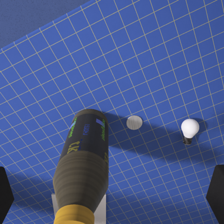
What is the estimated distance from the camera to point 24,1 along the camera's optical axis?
3.358 feet

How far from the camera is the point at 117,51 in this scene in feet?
0.80

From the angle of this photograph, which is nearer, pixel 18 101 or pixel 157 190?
pixel 18 101

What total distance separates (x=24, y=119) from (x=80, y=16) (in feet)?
0.51

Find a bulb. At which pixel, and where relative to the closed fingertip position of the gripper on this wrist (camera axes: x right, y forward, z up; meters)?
(189,130), offset (0.104, 0.171, 0.009)

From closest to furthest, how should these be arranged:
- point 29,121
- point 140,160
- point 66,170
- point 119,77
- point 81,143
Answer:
point 66,170
point 81,143
point 119,77
point 29,121
point 140,160

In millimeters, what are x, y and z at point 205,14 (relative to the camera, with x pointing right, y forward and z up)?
(106, 227, 110)

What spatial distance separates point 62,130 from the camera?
290 mm

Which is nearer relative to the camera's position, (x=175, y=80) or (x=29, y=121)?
(x=175, y=80)

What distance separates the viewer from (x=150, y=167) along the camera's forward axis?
322 millimetres

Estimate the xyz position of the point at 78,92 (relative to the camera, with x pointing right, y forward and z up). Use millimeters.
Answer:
(-44, 265, 26)

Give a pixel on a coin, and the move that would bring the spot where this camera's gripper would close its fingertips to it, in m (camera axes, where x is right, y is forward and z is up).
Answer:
(134,122), offset (0.032, 0.187, 0.019)

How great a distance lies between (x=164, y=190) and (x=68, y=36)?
285 mm

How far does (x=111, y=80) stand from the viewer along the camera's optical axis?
0.26 m

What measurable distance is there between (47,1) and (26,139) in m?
0.97

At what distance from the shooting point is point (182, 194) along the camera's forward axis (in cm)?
35.0

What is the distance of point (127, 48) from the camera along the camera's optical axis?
242 mm

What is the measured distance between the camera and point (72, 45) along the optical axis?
0.24 meters

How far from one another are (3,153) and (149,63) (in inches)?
9.88

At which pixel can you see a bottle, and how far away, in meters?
(82, 168), 0.172 meters
